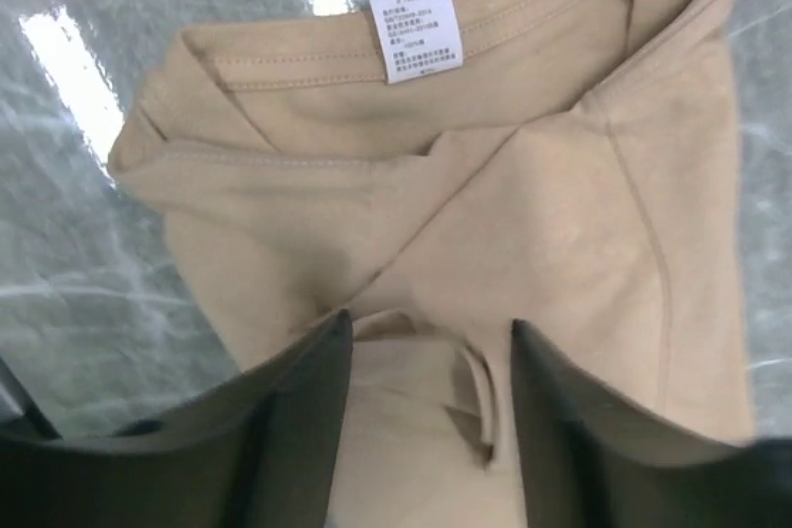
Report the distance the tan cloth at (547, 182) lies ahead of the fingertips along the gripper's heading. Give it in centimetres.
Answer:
About 10.2 cm, forward only.
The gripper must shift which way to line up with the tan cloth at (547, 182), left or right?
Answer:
Right for the tan cloth at (547, 182).
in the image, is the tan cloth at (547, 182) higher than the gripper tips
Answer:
Yes.
